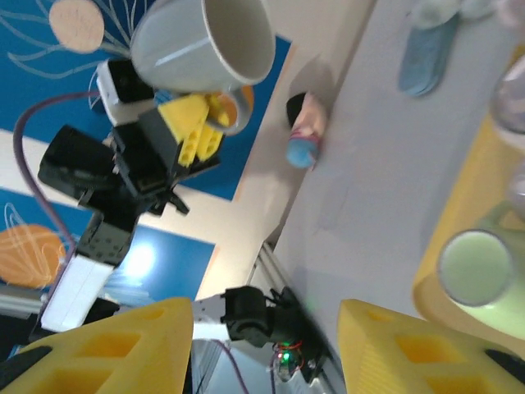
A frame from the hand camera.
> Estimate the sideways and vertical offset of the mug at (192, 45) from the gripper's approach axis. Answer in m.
You'd move 0.048 meters to the left and 0.066 meters up.
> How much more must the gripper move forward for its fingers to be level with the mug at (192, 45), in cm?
The mug at (192, 45) is 16.5 centimeters ahead.
